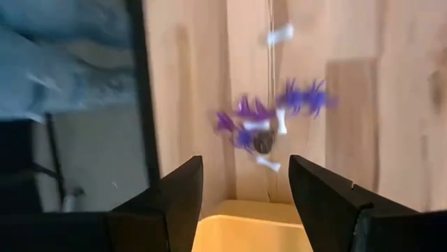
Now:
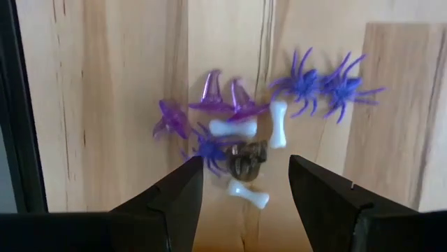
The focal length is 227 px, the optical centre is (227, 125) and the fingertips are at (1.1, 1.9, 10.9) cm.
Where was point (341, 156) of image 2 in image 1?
[322, 138]
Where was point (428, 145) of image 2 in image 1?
[377, 128]
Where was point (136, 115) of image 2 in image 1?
[205, 121]
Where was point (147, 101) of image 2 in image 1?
[211, 113]
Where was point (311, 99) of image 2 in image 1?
[298, 106]
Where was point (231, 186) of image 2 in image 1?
[258, 159]
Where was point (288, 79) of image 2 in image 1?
[284, 96]
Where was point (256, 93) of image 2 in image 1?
[268, 105]
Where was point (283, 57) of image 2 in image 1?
[281, 84]
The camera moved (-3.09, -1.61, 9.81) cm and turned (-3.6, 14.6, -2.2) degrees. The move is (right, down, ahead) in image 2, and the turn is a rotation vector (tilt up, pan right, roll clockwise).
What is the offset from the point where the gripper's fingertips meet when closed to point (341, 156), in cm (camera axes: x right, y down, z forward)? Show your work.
Same point in image 1: (322, 138)
Lens distortion: small
Corrected for the turn = (322, 138) rotated by (3.6, -14.6, 2.2) degrees = (259, 126)
Shift in x = 259 - 341 = -82 px
Pixels from centre = 259 - 227 = 32 px
Depth = (focal length × move right - pixels from centre × move ahead) / shift = (227 × (-3.09) - 32 × 9.81) / (-82) = (-701.43 - 313.92) / (-82) = -1015.35 / (-82) = 12.4 cm
Right of the camera = (x - centre x) × depth / focal length = (341 - 227) × 12.4 / 227 = 6.2 cm
Down from the camera = (y - centre y) × depth / focal length = (156 - 125) × 12.4 / 227 = 1.7 cm
From the fingertips = (right, down, depth) - fingertips = (6.2, 1.7, 12.4) - (1.1, 1.9, 10.9) = (5.1, -0.2, 1.5) cm
Between the fingers? no
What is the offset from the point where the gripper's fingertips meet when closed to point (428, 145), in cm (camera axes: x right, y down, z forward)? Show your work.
Same point in image 1: (377, 128)
Lens distortion: small
Corrected for the turn = (377, 128) rotated by (3.6, -14.6, 2.2) degrees = (305, 118)
Shift in x = 305 - 428 = -123 px
Pixels from centre = 305 - 227 = 78 px
Depth = (focal length × move right - pixels from centre × move ahead) / shift = (227 × (-3.09) - 78 × 9.81) / (-123) = (-701.43 - 765.18) / (-123) = -1466.61 / (-123) = 11.9 cm
Right of the camera ≈ 10.7 cm
Down from the camera ≈ 1.0 cm
From the fingertips = (right, down, depth) - fingertips = (10.7, 1.0, 11.9) - (1.1, 1.9, 10.9) = (9.6, -0.9, 1.0) cm
Between the fingers? no
